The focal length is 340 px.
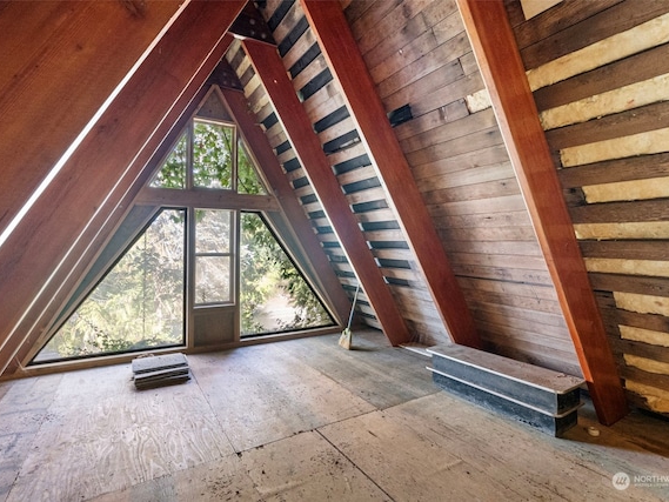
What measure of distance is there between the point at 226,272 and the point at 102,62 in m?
3.70

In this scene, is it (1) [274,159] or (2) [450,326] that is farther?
(1) [274,159]

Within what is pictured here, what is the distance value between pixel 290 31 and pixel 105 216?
7.09 feet

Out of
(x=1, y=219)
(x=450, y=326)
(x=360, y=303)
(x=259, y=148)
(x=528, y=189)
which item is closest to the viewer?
(x=1, y=219)

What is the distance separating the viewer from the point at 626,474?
6.17 ft

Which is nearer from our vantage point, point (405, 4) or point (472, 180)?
point (405, 4)

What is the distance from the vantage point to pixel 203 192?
393cm

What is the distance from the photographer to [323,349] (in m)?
4.10

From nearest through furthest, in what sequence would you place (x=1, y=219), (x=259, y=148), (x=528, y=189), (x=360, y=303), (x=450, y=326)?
(x=1, y=219)
(x=528, y=189)
(x=450, y=326)
(x=259, y=148)
(x=360, y=303)

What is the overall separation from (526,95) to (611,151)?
50cm

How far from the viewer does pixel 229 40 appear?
2.65 metres

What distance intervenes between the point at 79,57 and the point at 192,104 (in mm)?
3563

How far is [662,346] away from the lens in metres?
2.15

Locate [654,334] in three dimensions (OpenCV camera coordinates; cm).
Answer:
(198, 52, 215)

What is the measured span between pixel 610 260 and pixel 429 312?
6.22ft

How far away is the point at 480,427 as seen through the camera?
2330mm

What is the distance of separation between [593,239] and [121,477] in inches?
119

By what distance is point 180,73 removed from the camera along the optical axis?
124cm

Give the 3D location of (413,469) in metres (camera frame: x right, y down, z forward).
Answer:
(0.43, 1.21, 1.88)

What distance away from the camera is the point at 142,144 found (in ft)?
3.38

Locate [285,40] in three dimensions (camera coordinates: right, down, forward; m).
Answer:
(-0.41, -1.71, 2.73)

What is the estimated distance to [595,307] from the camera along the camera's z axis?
227 centimetres

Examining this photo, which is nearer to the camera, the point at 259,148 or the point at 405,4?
the point at 405,4
